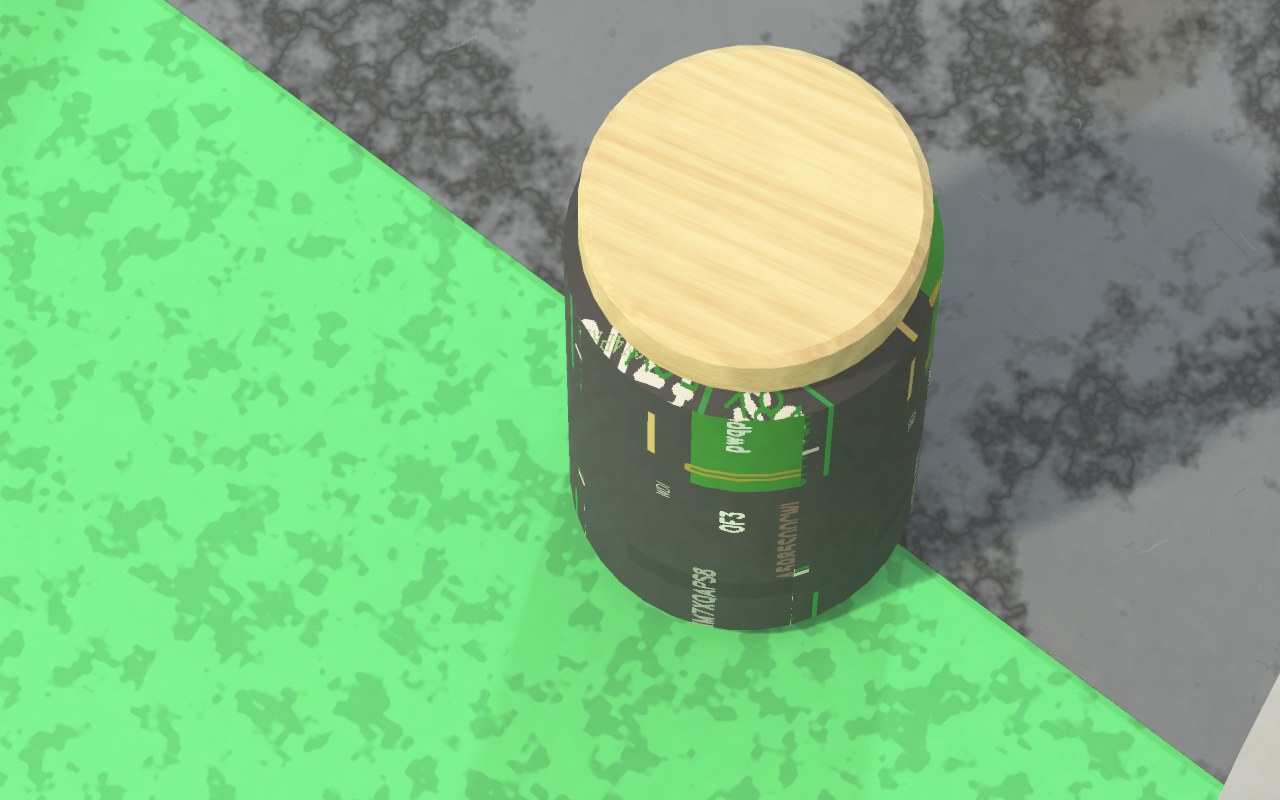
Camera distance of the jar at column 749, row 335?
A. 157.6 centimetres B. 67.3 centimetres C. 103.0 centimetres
C.
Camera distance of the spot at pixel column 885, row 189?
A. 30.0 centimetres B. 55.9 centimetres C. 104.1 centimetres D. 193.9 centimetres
C.
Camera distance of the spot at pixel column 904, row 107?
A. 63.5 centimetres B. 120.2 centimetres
B.
